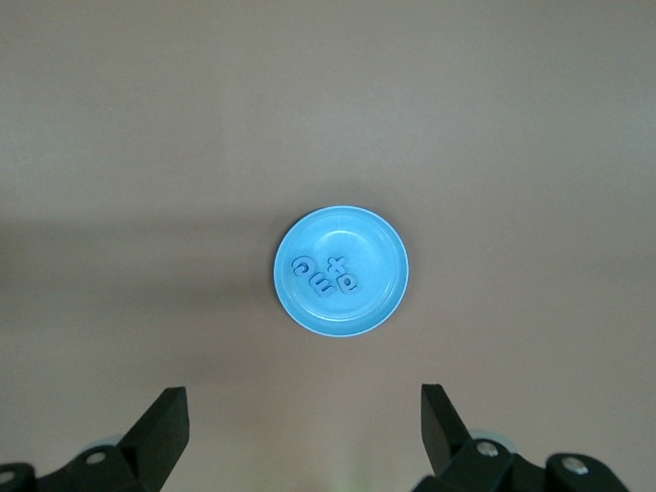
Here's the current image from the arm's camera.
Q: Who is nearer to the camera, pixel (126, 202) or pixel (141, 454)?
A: pixel (141, 454)
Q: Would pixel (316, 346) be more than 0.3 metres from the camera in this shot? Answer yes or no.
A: Yes.
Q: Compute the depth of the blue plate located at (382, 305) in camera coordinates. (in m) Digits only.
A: 0.597
